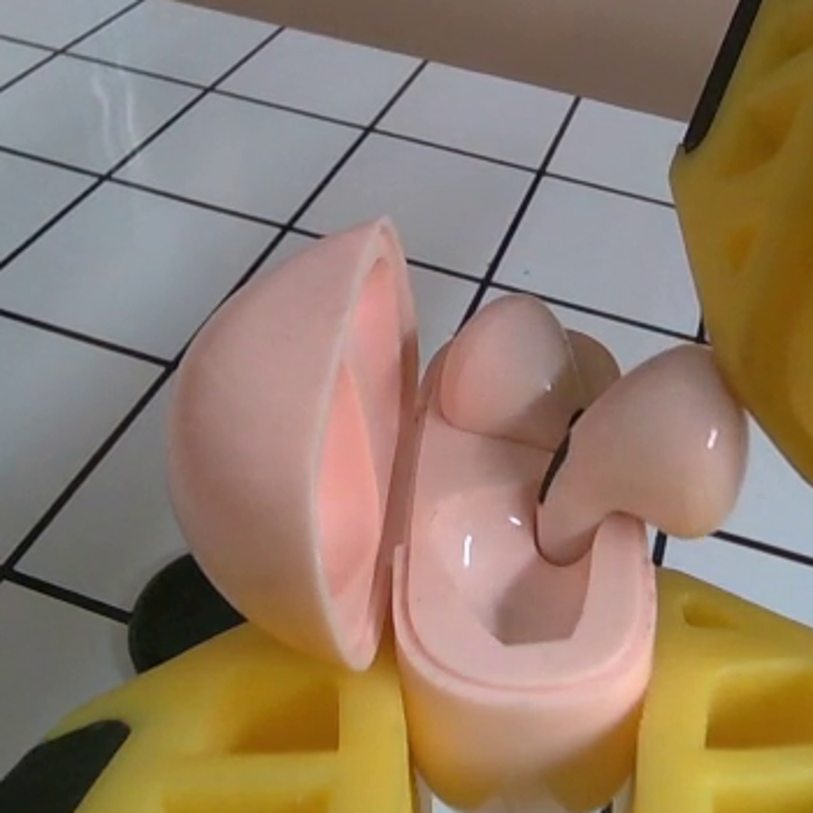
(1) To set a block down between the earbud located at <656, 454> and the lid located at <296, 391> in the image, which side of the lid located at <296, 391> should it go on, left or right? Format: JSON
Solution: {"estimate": "right"}
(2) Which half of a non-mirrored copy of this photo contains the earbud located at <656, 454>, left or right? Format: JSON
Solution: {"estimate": "right"}
